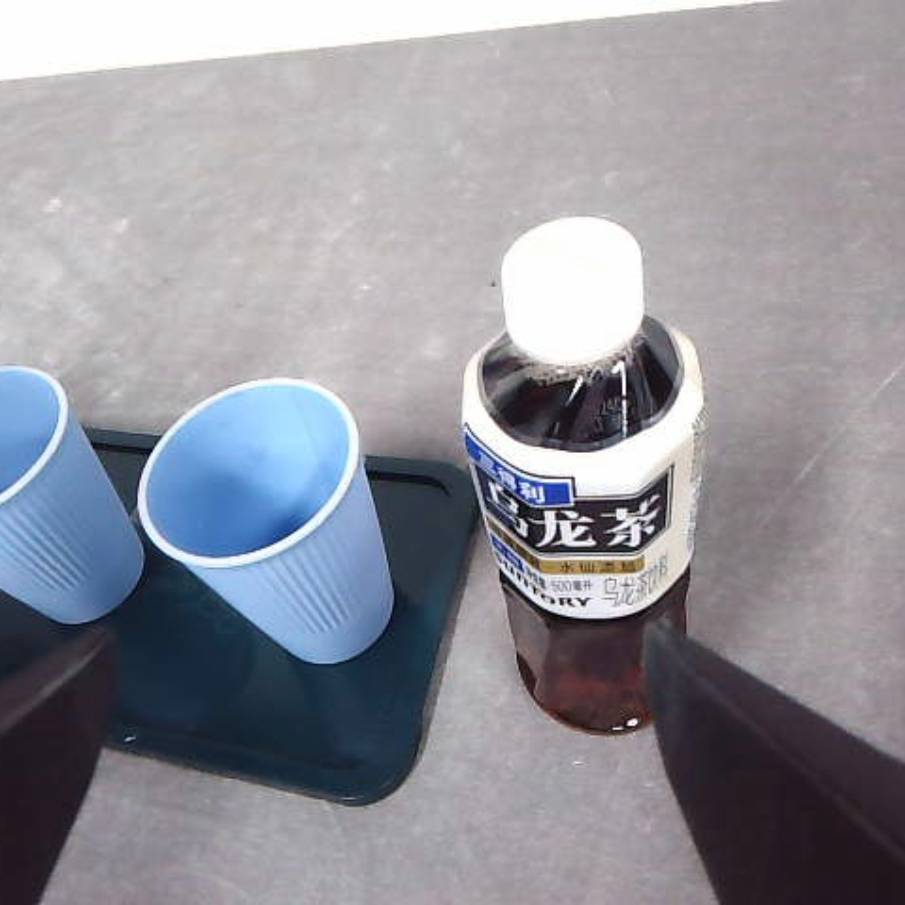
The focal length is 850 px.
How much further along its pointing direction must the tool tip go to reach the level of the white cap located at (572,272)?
8.3 centimetres
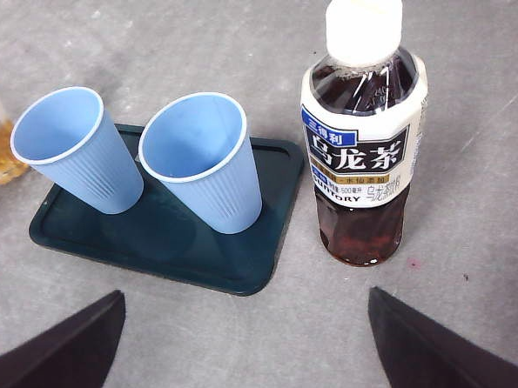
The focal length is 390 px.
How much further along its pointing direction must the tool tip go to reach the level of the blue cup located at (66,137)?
26.4 centimetres
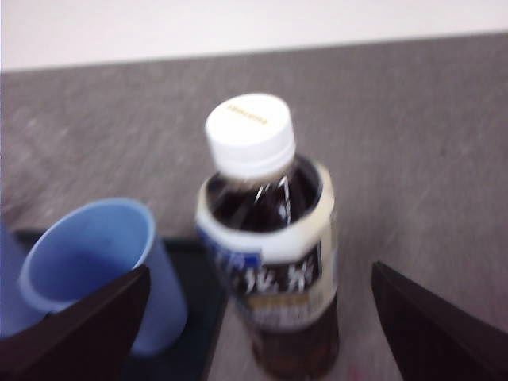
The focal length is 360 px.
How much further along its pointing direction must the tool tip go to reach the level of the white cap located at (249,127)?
2.1 centimetres
